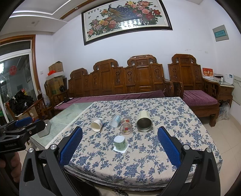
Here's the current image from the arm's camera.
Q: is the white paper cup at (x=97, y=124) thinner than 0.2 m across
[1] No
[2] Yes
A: [2]
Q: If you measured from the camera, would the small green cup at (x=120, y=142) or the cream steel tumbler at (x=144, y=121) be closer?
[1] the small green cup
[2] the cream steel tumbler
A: [1]
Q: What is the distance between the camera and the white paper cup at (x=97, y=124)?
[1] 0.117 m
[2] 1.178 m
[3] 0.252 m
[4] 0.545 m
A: [4]
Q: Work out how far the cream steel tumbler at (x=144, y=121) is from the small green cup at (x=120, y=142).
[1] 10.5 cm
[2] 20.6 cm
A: [2]
